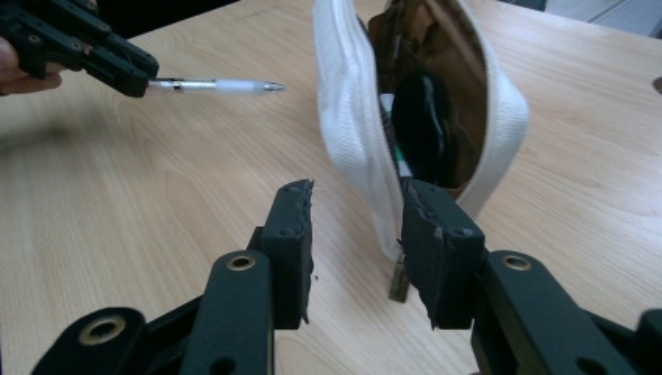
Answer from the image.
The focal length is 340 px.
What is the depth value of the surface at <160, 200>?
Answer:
approximately 10.2 in
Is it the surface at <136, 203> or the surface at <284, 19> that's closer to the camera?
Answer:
the surface at <136, 203>
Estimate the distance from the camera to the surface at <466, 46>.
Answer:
approximately 7.2 in
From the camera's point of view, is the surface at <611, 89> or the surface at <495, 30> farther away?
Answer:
the surface at <495, 30>
